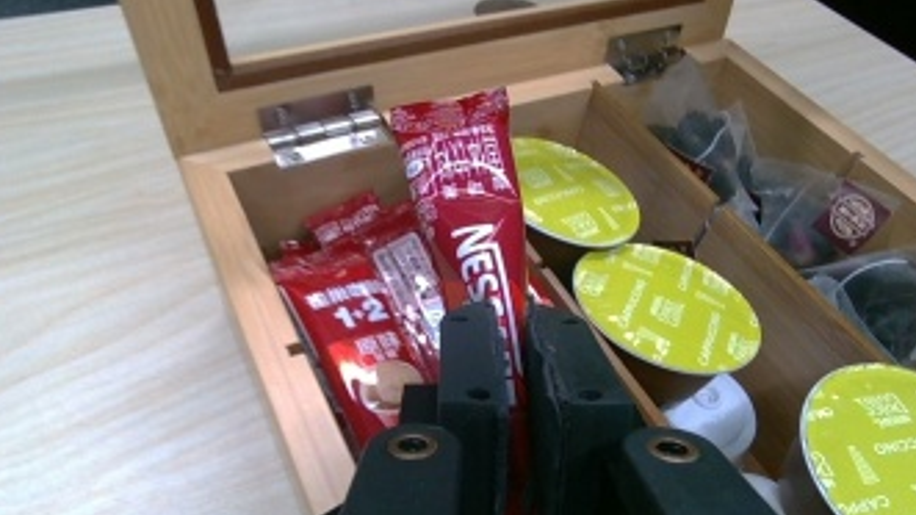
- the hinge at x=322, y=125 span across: 0.8 inches
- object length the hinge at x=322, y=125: 1.5 inches
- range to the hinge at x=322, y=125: 7.6 inches
